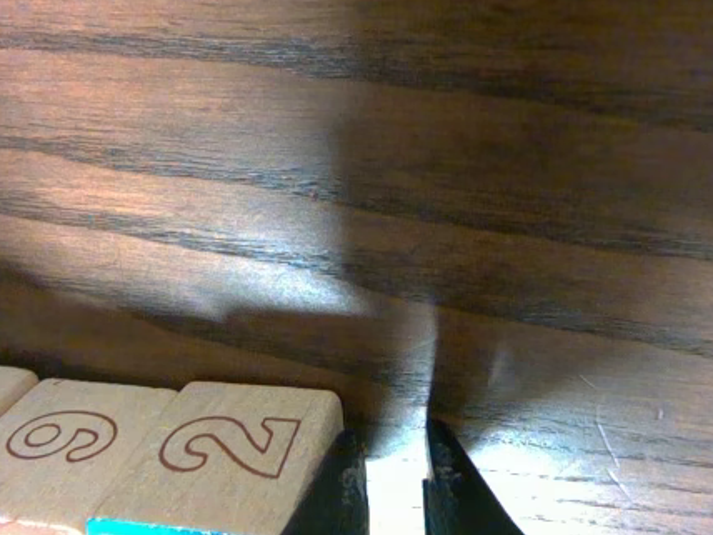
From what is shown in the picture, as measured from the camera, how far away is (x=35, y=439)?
9.0 cm

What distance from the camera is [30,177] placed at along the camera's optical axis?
0.091 metres

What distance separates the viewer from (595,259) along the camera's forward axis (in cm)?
7.6

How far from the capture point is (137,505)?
0.247 feet

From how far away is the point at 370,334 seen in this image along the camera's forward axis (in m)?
0.088

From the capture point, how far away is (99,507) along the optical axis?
0.077m

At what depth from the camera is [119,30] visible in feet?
0.254

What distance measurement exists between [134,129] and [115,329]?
0.038 metres

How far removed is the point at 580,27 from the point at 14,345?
11.2cm

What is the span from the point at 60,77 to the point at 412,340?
67 mm

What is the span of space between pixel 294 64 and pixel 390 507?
81 millimetres

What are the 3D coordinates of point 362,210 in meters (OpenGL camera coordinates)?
(0.001, 0.008, -0.080)

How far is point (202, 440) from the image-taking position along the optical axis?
0.278 feet

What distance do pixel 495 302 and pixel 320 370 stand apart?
3.2cm

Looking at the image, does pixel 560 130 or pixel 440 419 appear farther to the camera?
pixel 440 419

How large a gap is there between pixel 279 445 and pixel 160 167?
47 millimetres

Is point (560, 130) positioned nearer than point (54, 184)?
Yes

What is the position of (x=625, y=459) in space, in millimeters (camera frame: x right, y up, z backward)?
(45, -32, -88)

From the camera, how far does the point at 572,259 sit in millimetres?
76

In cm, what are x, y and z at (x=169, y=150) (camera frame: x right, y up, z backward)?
(-2.8, 1.8, -8.3)
